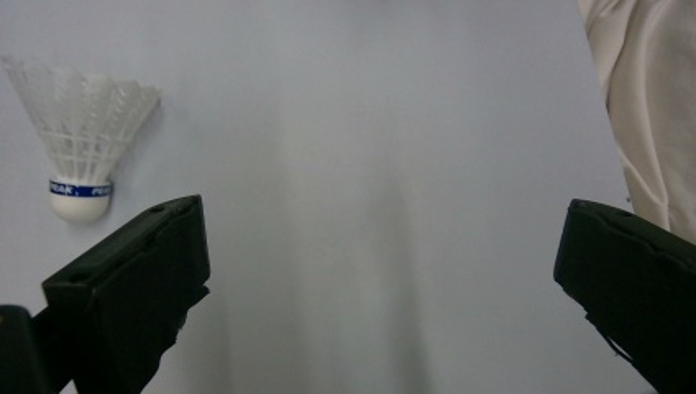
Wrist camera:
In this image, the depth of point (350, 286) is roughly 189 mm.
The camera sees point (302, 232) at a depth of 194 mm.
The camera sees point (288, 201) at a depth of 197 mm.
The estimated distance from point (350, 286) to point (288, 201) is 57 mm.
